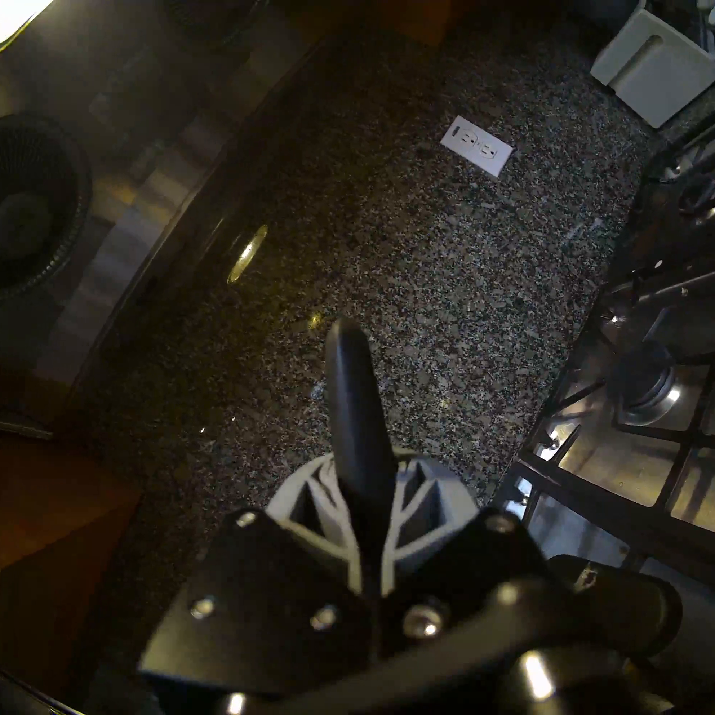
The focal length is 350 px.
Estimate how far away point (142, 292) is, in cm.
47.9
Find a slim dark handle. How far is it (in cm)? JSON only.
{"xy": [365, 462], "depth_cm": 10.1}
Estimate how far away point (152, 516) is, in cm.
48.7
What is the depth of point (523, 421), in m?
0.54
